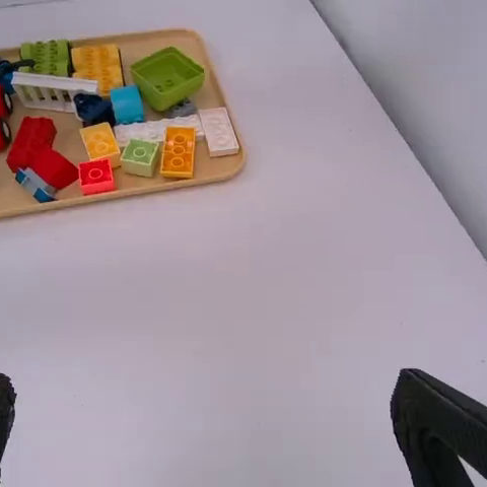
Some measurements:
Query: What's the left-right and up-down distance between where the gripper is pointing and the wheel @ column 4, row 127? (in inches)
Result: Left 9 in and up 0 in
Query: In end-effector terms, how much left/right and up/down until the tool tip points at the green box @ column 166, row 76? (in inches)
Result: Left 2 in and up 2 in
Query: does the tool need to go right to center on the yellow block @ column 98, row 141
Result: No
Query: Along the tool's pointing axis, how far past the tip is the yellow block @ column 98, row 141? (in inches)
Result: 14 in
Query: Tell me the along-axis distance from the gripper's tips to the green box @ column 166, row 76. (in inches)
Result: 17 in
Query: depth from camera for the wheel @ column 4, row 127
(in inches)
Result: 17 in
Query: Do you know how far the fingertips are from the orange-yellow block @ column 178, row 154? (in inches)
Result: 13 in
